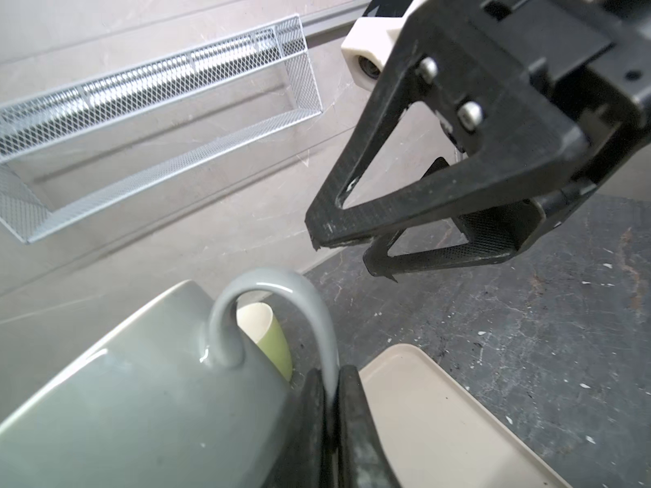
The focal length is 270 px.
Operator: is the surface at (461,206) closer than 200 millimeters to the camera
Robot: Yep.
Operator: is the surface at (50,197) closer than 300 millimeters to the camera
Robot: Nope.
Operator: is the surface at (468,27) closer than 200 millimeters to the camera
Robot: Yep.
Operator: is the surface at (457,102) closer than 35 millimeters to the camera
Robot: Nope.
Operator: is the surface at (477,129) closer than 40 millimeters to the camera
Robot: Nope.
